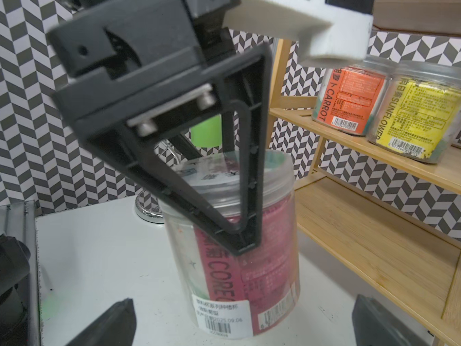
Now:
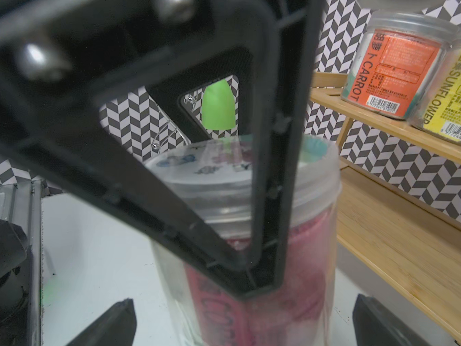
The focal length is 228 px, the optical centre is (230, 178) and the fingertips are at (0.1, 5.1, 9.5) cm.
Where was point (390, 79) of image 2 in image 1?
[348, 103]
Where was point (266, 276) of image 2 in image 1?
[251, 238]
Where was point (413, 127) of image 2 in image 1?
[369, 142]
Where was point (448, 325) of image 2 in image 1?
[409, 308]
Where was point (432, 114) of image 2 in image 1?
[381, 131]
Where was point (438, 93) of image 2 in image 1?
[384, 115]
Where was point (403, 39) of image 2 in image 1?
[355, 72]
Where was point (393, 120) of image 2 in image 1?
[354, 137]
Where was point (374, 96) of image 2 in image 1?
[337, 117]
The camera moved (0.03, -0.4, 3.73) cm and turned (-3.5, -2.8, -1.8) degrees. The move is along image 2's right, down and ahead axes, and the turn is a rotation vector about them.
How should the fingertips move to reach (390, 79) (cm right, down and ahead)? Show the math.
Match in image 1: (348, 103)
Lens distortion: small
With the camera's turn undone = (348, 103) rotated by (3.5, 2.8, 1.8) degrees = (368, 89)
Parallax in x = 368 − 390 = -22 px
Pixels from centre = 368 − 230 = 138 px
Depth = (focal length × move right − pixels from centre × move ahead) ÷ parallax = (228 × 0.03 − 138 × 3.73) ÷ (-22) = (6.84 − 514.74) ÷ (-22) = -507.9 ÷ (-22) = 23.1 cm
Right of the camera ≈ 16.1 cm
Down from the camera ≈ -9.4 cm
Offset = (right, down, depth) − fingertips = (16.1, -9.4, 23.1) − (0.1, 5.1, 9.5) = (16.0, -14.5, 13.6) cm
Is that point where the fingertips would close? no
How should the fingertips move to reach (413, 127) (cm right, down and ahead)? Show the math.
Match in image 1: (369, 142)
Lens distortion: small
With the camera's turn undone = (369, 142) rotated by (3.5, 2.8, 1.8) degrees = (388, 131)
Parallax in x = 388 − 413 = -25 px
Pixels from centre = 388 − 230 = 158 px
Depth = (focal length × move right − pixels from centre × move ahead) ÷ parallax = (228 × 0.03 − 158 × 3.73) ÷ (-25) = (6.84 − 589.34) ÷ (-25) = -582.5 ÷ (-25) = 23.3 cm
Right of the camera ≈ 18.6 cm
Down from the camera ≈ -4.9 cm
Offset = (right, down, depth) − fingertips = (18.6, -4.9, 23.3) − (0.1, 5.1, 9.5) = (18.5, -10.0, 13.8) cm
Is that point where the fingertips would close? no
